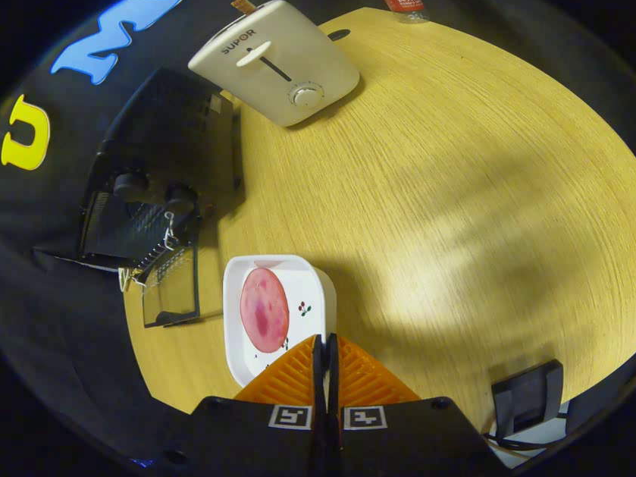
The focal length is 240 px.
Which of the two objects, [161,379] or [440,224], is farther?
[161,379]

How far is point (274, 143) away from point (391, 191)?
19.5 cm

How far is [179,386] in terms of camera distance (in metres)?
0.325

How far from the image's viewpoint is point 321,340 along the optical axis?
13.2cm

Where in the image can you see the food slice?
(264, 309)

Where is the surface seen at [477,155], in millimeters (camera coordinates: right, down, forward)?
(144, -87, 174)

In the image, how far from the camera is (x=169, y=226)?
0.295 meters

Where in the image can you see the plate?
(311, 283)

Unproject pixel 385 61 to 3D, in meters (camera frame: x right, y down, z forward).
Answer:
(0.094, -0.304, 0.256)

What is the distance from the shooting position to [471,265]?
15.8 cm

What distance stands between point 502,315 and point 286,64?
0.317m

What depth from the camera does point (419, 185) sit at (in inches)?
7.84

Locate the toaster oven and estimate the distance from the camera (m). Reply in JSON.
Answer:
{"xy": [160, 165], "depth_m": 0.215}

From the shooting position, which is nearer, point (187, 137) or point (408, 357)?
point (408, 357)

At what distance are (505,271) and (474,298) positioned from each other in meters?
0.034

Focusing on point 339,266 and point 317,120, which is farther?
point 317,120

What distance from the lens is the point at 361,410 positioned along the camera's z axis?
6.2cm

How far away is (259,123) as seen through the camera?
13.82 inches

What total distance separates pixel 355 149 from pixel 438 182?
3.94 inches

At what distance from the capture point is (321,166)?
10.32 inches
